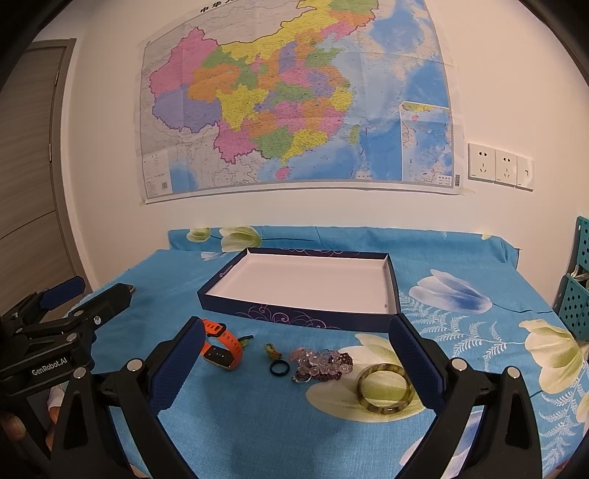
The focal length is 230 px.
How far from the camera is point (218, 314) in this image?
1.074ft

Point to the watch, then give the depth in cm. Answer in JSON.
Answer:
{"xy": [221, 352], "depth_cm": 24.6}

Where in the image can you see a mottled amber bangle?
(385,386)

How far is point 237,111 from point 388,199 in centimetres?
42.6

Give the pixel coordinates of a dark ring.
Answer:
(278, 368)

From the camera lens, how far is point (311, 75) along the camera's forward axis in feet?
1.293

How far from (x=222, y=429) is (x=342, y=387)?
128 mm

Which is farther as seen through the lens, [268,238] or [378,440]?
[268,238]

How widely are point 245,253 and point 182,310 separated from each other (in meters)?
0.191

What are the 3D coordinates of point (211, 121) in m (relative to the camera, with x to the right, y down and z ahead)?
(-0.221, -0.353, 0.490)

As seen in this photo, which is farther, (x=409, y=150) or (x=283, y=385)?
(x=409, y=150)

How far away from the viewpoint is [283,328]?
29.3cm

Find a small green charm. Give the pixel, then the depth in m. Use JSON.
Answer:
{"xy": [273, 349], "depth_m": 0.248}

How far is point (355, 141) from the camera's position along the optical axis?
443 millimetres

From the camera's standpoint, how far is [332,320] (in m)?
0.278

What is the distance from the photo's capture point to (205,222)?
616mm

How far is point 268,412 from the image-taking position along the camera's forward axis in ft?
0.590

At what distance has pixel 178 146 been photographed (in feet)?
1.766

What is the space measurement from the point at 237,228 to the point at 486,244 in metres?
0.662

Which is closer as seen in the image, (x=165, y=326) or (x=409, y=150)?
(x=165, y=326)

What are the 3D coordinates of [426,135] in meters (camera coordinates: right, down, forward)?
(0.294, -0.269, 0.395)
